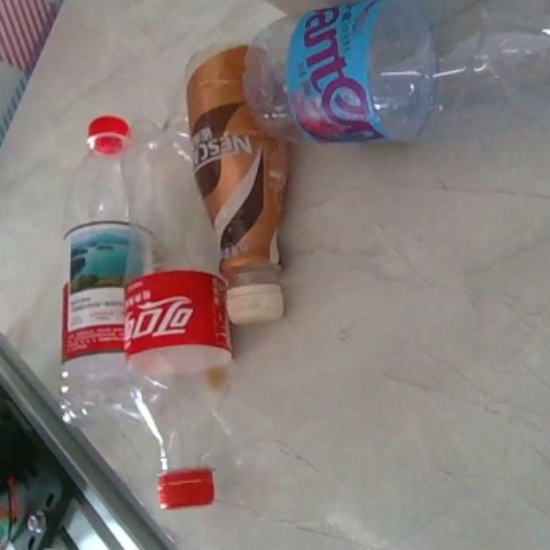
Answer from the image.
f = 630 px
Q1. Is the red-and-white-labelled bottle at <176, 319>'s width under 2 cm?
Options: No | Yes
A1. No

